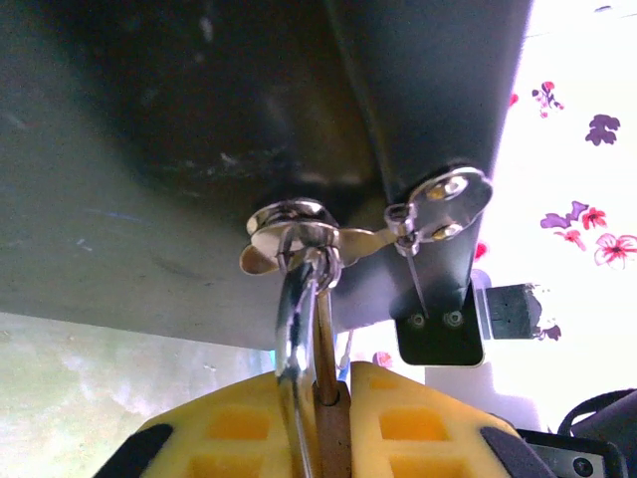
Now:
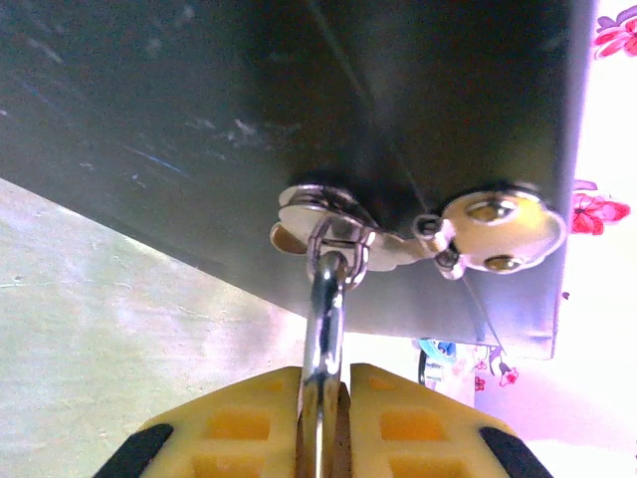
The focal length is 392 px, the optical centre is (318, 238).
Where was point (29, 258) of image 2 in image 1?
out of view
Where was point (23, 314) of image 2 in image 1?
out of view
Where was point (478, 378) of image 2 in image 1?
hidden
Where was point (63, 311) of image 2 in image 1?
out of view
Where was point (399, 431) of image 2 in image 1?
on the gripper
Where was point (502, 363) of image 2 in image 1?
hidden
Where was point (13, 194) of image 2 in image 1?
out of view
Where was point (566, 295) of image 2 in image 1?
hidden
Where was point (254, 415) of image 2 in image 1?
on the gripper
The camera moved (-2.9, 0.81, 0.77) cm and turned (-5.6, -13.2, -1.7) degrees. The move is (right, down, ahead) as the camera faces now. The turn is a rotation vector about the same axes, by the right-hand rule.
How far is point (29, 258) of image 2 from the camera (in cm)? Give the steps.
Same point in image 1: out of view, so can't triangulate
Depth ~ 7.2 cm
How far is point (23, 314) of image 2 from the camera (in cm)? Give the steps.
Same point in image 1: out of view, so can't triangulate
Depth ~ 7.1 cm
